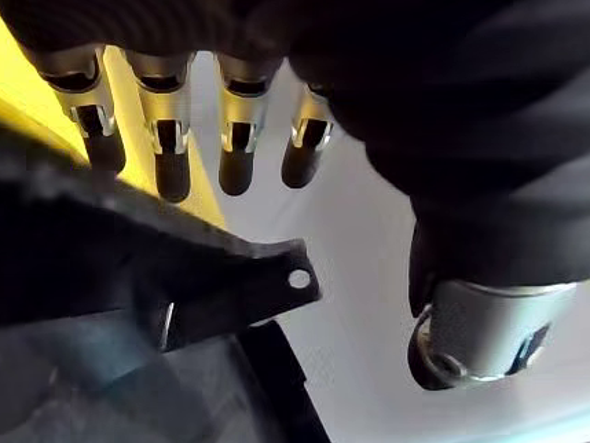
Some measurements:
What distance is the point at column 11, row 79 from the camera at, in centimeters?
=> 13.7 cm
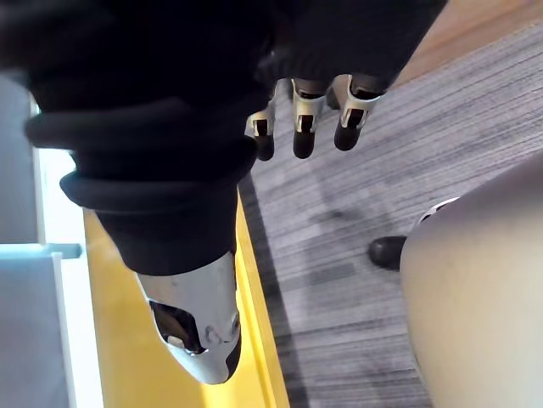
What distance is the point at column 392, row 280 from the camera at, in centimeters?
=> 56.4 cm
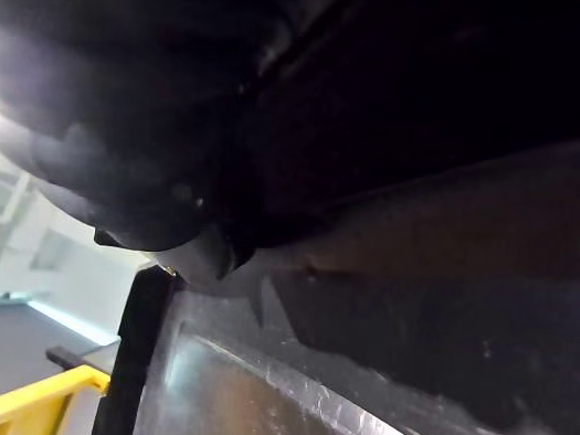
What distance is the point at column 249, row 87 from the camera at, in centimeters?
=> 7.4 cm
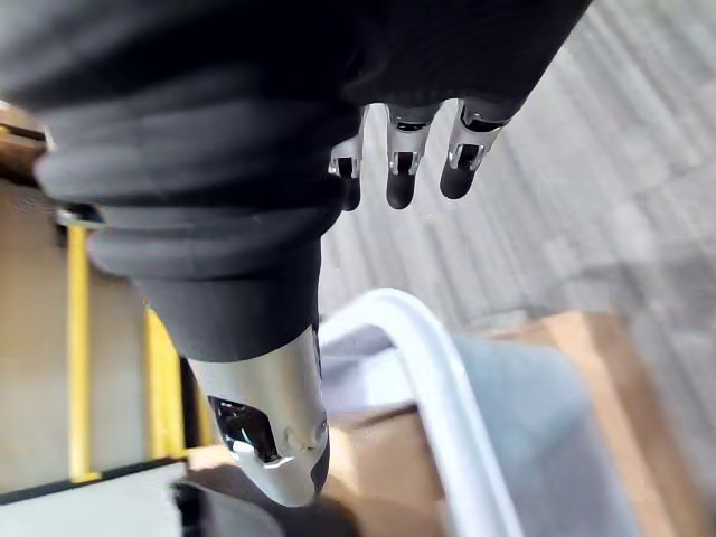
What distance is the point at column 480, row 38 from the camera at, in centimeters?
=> 6.2 cm
